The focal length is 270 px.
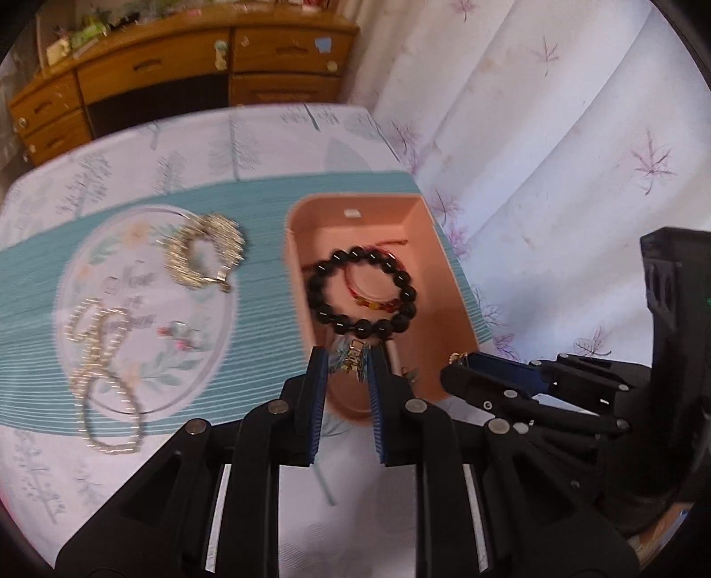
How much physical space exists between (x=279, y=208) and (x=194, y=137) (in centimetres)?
17.1

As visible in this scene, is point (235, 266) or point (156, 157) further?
point (156, 157)

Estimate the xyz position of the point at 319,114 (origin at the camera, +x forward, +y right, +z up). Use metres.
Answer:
(0.353, -0.044, 0.245)

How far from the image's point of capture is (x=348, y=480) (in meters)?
0.172

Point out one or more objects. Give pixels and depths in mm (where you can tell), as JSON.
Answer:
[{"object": "gold bracelet", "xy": [202, 258]}, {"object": "pink tray", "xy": [453, 285], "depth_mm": 220}, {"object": "pearl necklace", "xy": [100, 369]}, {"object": "white curtain", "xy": [556, 156], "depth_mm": 232}, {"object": "wooden dresser", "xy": [178, 76], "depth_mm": 488}]

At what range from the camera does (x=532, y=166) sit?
0.282 m

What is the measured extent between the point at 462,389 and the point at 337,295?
0.132 m

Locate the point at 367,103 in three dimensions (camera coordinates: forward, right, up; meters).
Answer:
(0.606, 0.047, 0.460)

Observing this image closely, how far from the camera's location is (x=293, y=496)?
156 millimetres

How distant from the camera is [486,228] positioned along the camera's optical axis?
1.197 feet

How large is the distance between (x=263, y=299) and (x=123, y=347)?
13.5 cm

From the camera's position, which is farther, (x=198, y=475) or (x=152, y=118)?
(x=152, y=118)

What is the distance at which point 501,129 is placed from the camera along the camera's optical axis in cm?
31.3

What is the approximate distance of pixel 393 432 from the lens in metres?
0.070

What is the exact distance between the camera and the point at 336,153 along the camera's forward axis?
31.9 centimetres

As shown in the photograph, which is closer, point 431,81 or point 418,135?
point 431,81

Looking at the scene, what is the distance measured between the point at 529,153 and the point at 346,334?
0.336 metres

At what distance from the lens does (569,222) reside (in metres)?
0.237
